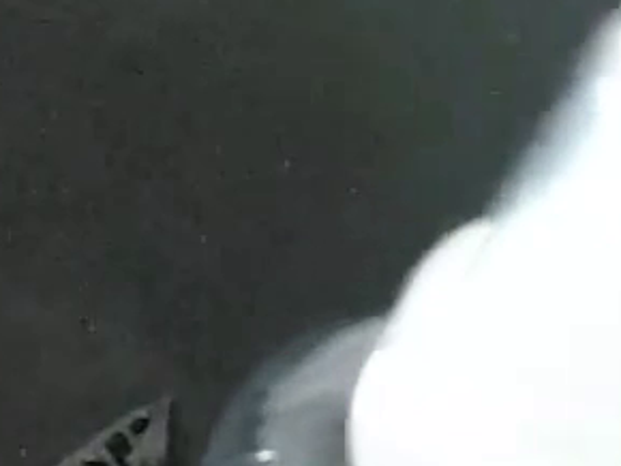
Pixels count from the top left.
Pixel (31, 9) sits 209 mm from the camera.
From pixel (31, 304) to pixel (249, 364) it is 41 mm.
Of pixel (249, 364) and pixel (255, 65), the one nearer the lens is pixel (249, 364).
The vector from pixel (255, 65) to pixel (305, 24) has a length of 17 mm.
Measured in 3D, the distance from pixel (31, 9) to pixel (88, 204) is 49 mm.
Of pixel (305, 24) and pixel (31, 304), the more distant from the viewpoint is pixel (305, 24).
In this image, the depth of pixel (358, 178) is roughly 203 mm.
